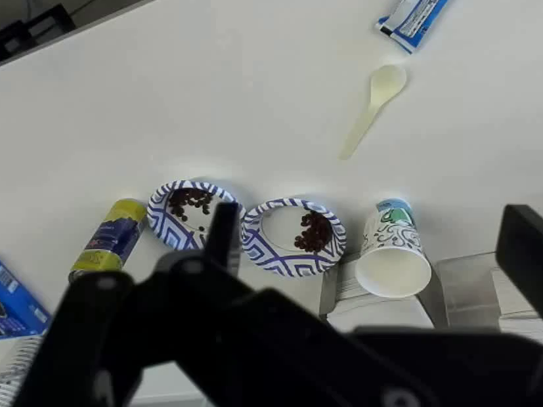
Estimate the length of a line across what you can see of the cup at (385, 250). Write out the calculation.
Physical size ~ 10.9 cm
Edge pixels: (373, 212), (401, 297)
Size in pixels = sqrt((401 - 373)**2 + (297 - 212)**2) = 89 px
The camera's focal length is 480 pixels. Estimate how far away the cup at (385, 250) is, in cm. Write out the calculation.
Depth = focal length * physical size / size in pixels = 480 * 10.9 / 89 = 58.8 cm
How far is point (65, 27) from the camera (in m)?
1.50
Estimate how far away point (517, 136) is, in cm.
56.2
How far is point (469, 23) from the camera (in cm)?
49.6
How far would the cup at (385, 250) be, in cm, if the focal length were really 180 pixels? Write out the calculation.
Depth = focal length * physical size / size in pixels = 180 * 10.9 / 89 = 22.0 cm
